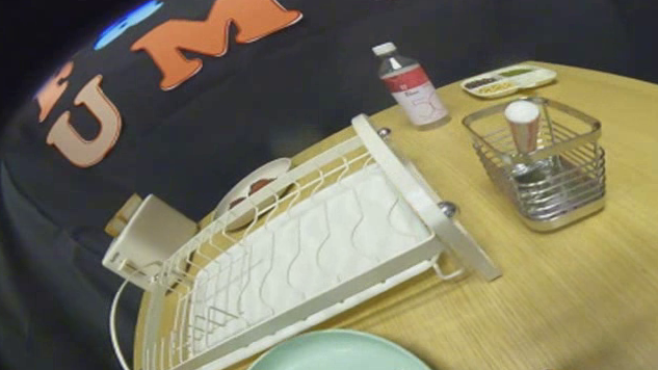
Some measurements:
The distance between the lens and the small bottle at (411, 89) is 47 cm.
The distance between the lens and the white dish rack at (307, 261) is 38 cm.
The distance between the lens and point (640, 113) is 32 cm.
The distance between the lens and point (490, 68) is 72 cm.
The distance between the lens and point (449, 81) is 74 cm.
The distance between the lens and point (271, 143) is 81 cm.
